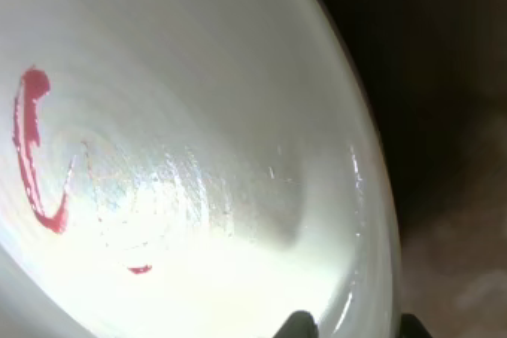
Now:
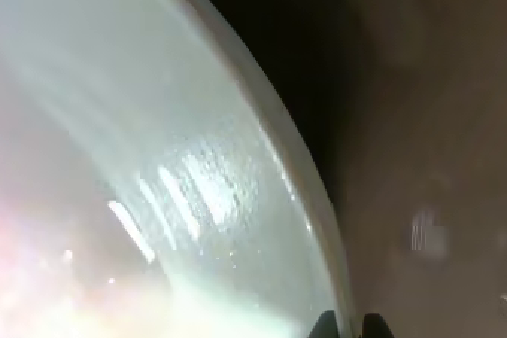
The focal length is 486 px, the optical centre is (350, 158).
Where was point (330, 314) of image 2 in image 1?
on the gripper
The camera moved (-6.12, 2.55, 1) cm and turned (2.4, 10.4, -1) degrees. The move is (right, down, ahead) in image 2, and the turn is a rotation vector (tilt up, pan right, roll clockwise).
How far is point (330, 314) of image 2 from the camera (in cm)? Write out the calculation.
In image 1: it moves with the camera, so can't triangulate
Depth ≈ 8.9 cm
